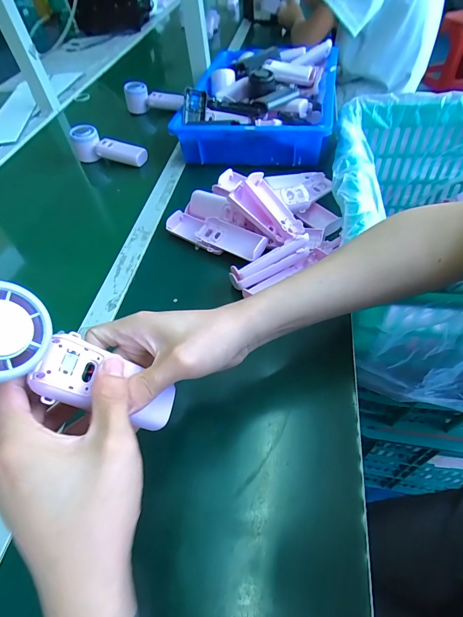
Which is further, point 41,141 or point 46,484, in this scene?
point 41,141

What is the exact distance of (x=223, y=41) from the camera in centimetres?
155.0

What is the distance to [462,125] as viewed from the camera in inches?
24.55

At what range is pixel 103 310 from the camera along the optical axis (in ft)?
1.480

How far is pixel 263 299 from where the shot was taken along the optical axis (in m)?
0.294

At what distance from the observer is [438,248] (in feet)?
0.973

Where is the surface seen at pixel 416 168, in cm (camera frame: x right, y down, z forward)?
(38.0, -28.7, 69.2)

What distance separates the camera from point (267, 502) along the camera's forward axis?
299mm

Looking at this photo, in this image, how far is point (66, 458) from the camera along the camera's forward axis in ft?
0.599

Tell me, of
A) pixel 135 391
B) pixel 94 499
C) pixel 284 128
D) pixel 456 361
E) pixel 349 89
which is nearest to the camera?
pixel 94 499

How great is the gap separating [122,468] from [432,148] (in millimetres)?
770

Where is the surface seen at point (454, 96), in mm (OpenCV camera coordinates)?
(393, -375, 596)

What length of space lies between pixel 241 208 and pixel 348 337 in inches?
8.85

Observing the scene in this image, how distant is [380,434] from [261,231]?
45.8cm

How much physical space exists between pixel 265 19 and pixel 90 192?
0.938 metres

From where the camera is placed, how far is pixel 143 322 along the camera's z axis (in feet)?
0.860

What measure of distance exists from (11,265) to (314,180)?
25.94 inches

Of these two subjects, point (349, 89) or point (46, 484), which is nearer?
point (46, 484)

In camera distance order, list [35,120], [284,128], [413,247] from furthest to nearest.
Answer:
[35,120], [284,128], [413,247]

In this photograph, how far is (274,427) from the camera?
0.336 metres

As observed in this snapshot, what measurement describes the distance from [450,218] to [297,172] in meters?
0.329

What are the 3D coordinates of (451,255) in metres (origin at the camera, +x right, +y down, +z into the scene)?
(0.193, -0.047, 0.297)

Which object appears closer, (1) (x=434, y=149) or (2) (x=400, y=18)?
(1) (x=434, y=149)
